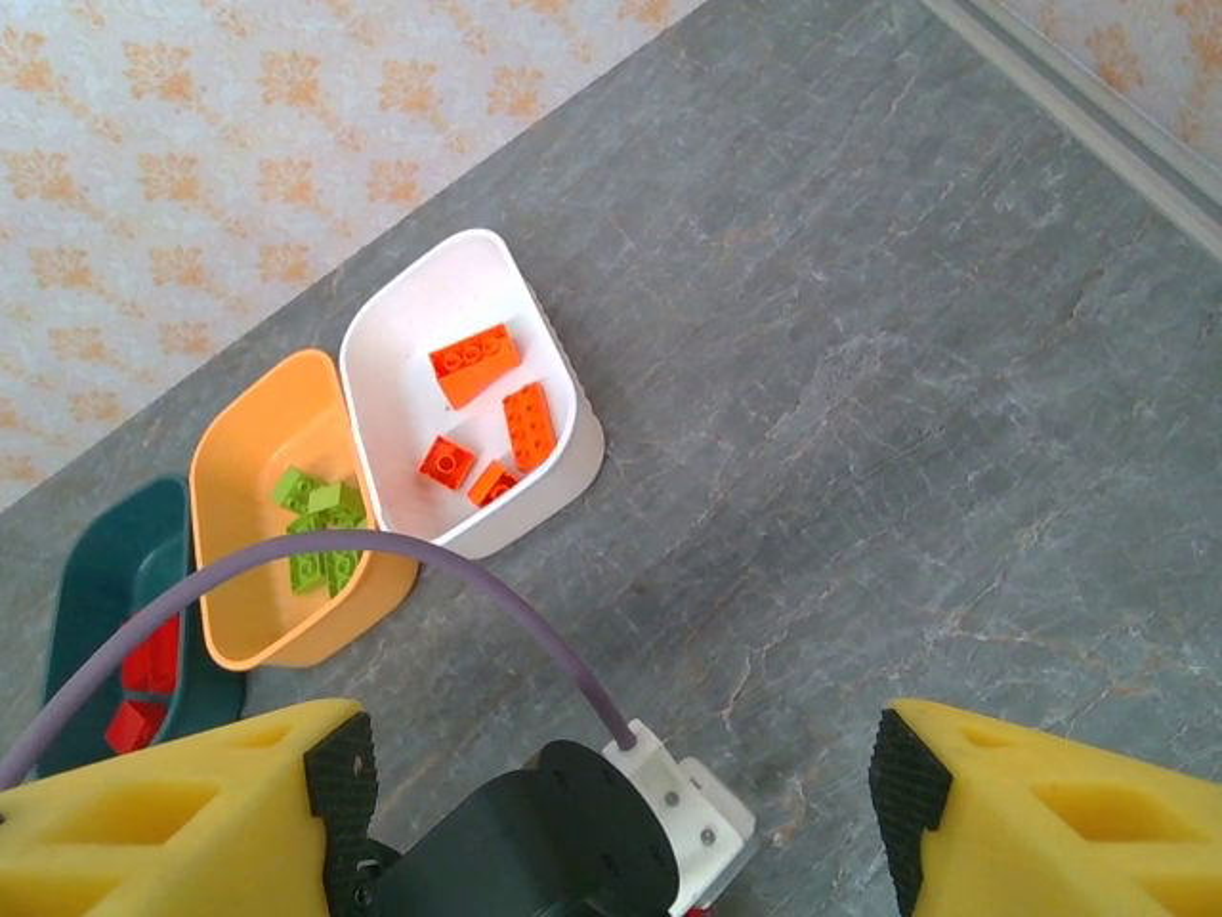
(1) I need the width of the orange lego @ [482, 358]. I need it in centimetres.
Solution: 4.0 centimetres
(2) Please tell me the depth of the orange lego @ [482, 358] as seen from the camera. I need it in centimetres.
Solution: 56.9 centimetres
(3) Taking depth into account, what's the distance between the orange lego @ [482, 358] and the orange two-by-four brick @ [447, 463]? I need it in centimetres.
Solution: 8.4 centimetres
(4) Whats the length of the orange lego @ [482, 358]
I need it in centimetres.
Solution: 6.4 centimetres
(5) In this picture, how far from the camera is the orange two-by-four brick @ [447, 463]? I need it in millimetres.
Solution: 555 millimetres
